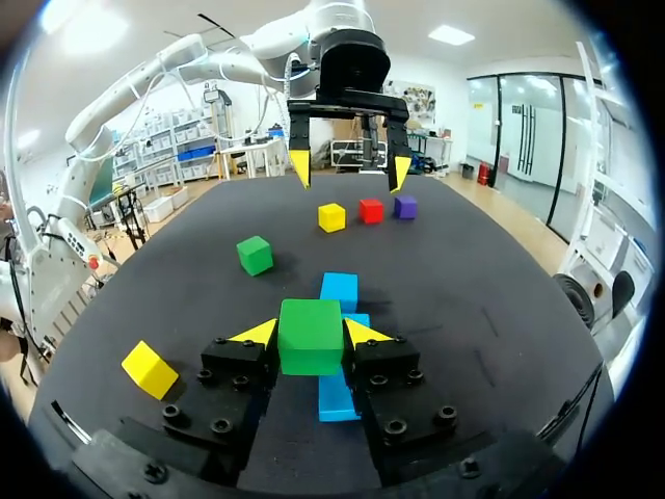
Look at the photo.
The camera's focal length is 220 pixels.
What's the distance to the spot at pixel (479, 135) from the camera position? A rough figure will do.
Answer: 335cm
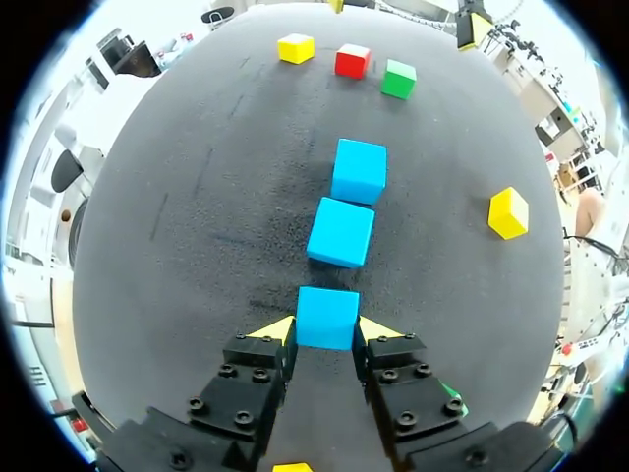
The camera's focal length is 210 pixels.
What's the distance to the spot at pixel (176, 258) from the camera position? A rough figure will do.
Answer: 13cm
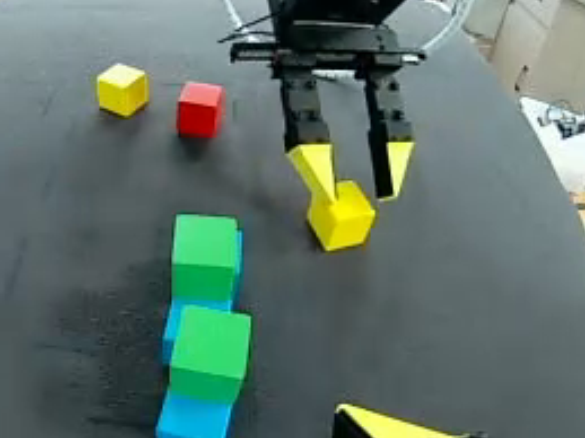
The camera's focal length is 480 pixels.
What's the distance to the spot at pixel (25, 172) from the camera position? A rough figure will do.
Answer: 31cm
